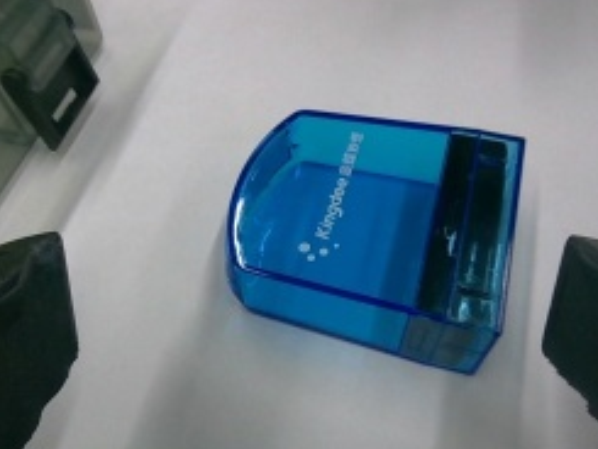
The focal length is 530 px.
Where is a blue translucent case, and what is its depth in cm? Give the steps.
Location: (374, 201)
Opposite edges: (227, 221), (508, 256)
Size in the image = sqrt((508 - 227)^2 + (256 - 221)^2) = 283 px
Real size ≈ 5.7 cm
Depth = focal length * real size / size in the image = 530 * 5.7 / 283 = 10.7 cm
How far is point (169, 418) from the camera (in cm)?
11.1
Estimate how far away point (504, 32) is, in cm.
16.6
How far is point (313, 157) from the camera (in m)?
0.126
